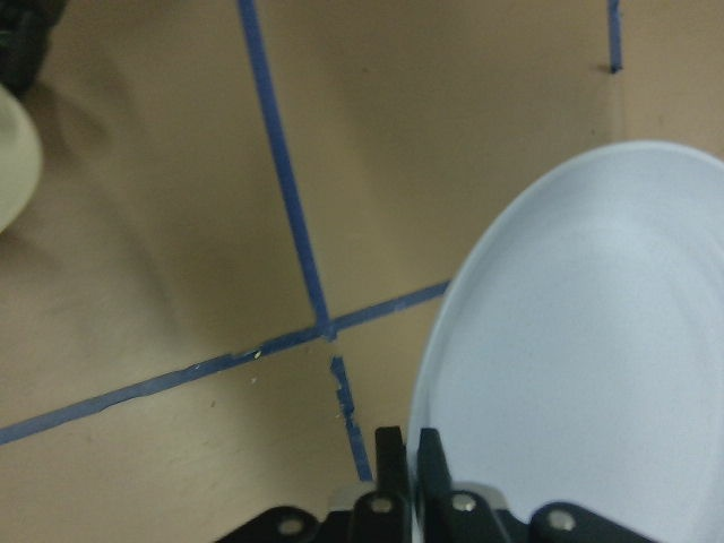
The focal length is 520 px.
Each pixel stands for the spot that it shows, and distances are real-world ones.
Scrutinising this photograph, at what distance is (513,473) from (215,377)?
21.4 centimetres

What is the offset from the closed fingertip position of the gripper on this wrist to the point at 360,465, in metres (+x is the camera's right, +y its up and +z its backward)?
(-0.016, -0.085, -0.230)

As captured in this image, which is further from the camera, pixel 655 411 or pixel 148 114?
pixel 148 114

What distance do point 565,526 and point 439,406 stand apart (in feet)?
0.265

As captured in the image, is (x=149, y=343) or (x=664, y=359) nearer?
(x=664, y=359)

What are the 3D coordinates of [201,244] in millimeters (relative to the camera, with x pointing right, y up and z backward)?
(-100, 18, -321)

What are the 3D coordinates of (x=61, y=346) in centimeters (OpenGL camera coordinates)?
(-18.1, -4.4, -31.2)

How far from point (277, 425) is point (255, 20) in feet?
0.848

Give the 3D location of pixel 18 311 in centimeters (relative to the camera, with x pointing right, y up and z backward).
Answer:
(-19.9, -2.2, -30.1)

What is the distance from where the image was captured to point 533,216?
0.179 metres

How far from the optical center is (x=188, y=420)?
1.132 feet

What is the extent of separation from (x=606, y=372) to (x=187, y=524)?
299 millimetres

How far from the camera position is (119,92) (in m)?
0.288

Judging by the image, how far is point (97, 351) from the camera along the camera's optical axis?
1.045ft

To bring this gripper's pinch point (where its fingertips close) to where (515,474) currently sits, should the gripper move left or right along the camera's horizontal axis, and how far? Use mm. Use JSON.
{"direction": "right", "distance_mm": 43}

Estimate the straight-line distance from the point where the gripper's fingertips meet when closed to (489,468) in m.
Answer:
0.046

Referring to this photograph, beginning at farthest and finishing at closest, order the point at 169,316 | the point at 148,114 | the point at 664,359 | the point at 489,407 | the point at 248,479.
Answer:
the point at 248,479
the point at 169,316
the point at 148,114
the point at 664,359
the point at 489,407

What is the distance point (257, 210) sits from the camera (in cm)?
32.5

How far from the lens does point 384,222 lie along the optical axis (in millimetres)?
351

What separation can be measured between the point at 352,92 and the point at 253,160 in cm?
7.4

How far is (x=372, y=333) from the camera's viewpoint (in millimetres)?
368

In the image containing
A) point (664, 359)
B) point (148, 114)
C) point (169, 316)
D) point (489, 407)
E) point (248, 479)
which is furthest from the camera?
point (248, 479)

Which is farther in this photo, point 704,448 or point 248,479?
point 248,479

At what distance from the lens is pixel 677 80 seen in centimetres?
38.7

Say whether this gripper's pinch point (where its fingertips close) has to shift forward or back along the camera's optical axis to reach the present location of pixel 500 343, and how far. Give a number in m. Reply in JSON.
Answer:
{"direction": "forward", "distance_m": 0.028}

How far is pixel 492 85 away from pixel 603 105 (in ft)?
0.293

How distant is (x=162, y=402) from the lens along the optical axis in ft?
1.106
